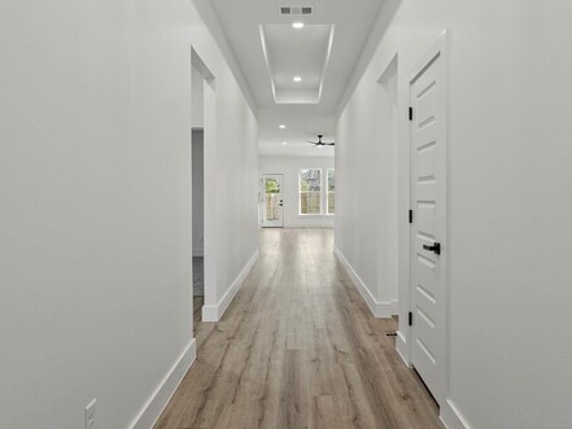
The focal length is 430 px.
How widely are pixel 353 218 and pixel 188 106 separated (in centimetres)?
348

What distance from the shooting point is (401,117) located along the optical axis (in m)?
3.11

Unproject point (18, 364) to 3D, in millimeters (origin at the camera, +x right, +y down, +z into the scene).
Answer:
(-738, 415, 1241)

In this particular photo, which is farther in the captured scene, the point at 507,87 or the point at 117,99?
the point at 117,99

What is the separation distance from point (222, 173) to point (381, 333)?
2190mm

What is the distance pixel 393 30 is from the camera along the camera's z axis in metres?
3.34

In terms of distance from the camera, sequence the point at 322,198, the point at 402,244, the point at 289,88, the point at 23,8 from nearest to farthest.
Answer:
the point at 23,8 → the point at 402,244 → the point at 289,88 → the point at 322,198

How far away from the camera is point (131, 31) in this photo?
1.99 m

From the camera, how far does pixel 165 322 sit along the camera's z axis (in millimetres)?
2551

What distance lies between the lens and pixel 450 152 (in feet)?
7.14

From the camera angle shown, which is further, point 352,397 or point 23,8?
point 352,397

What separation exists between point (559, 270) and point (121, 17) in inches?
76.6

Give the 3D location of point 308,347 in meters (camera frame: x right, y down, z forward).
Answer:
(0.18, 1.05, 3.44)

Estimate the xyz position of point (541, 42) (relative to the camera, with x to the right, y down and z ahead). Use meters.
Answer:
(0.81, -0.55, 1.31)

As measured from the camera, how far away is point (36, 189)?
51.0 inches

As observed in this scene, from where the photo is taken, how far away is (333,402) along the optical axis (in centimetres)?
254

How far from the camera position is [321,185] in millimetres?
15725

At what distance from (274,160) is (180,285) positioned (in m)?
13.1

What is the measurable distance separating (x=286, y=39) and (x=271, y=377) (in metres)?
4.01

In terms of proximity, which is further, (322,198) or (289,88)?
(322,198)

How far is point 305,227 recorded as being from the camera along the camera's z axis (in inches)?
618

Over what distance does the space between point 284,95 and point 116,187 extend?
6.18 m

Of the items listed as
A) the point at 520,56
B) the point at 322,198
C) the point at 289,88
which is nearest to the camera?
the point at 520,56
